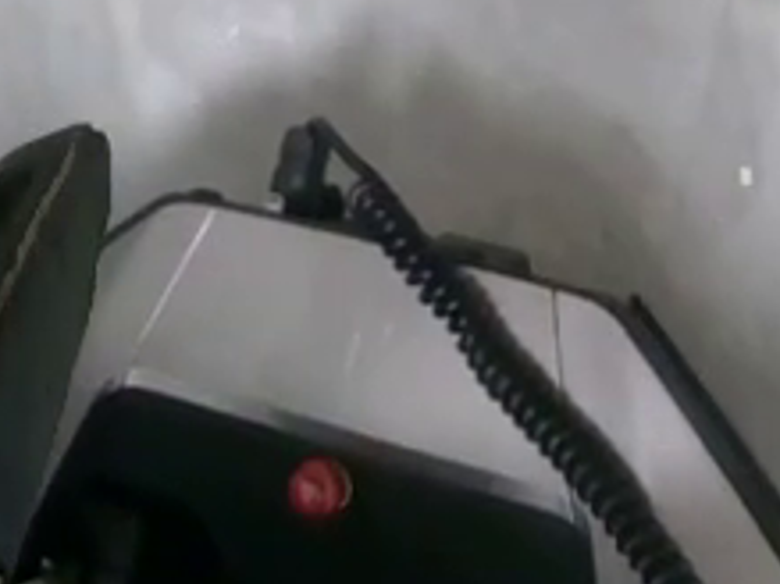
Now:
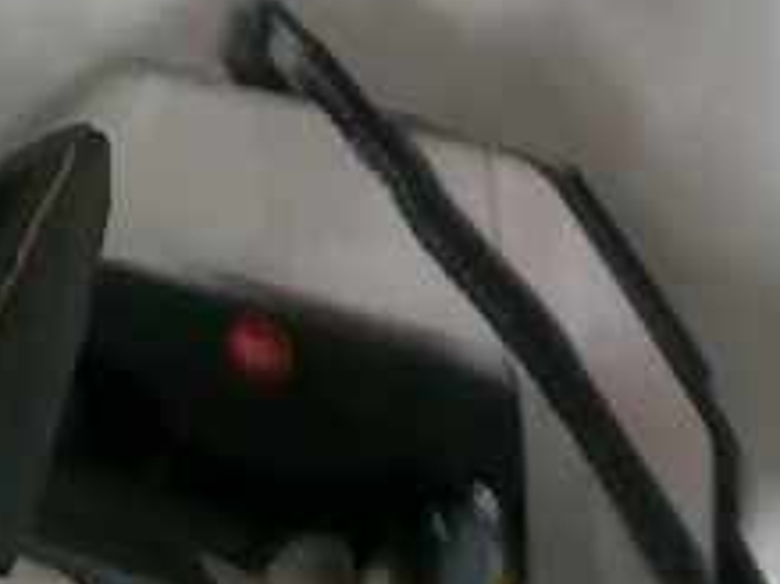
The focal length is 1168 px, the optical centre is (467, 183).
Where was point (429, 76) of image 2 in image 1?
[604, 185]
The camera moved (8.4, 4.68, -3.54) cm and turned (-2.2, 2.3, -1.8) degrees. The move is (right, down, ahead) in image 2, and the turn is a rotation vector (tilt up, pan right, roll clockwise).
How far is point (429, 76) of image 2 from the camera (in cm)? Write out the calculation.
Match in image 1: (604, 185)
Lens distortion: small
Without the rotation = (604, 185) rotated by (2.2, -2.3, 1.8) degrees = (557, 144)
Disparity in x = 557 - 429 = 128 px
Pixels from centre = 557 - 467 = 90 px
Depth = (focal length * move right - pixels from centre * move ahead) / disparity = (1168 * 8.4 - 90 * (-3.54)) / 128 = (9811.2 - (-318.6)) / 128 = 10129.8 / 128 = 79.1 cm
